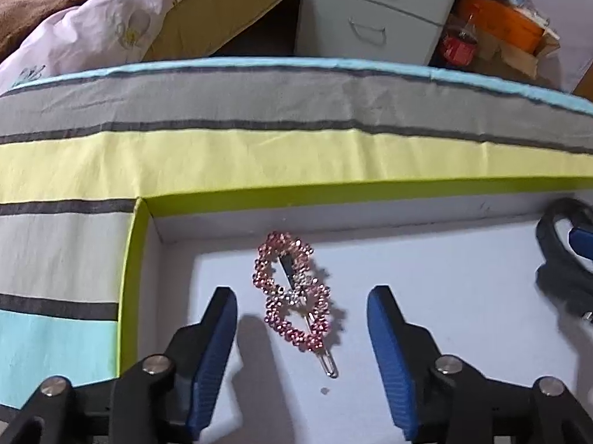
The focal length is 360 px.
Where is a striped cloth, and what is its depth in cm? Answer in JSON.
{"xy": [28, 269], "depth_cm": 13.1}
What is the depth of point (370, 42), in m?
0.892
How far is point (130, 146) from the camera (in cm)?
17.5
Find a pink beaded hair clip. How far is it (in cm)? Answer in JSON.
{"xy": [306, 295], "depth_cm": 14.1}
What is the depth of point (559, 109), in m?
0.253
